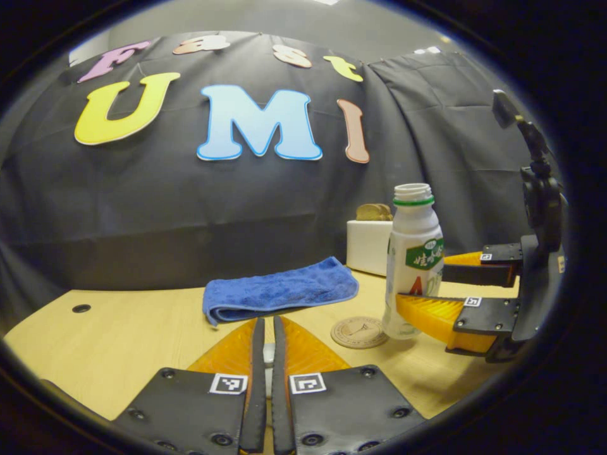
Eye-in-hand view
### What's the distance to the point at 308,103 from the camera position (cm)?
Around 65.4 centimetres.

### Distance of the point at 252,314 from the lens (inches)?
I'd estimate 14.8 inches.

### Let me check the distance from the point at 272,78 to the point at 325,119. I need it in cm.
Best guess: 29.7 centimetres.

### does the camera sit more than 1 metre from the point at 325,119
no

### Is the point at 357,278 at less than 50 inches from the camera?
yes

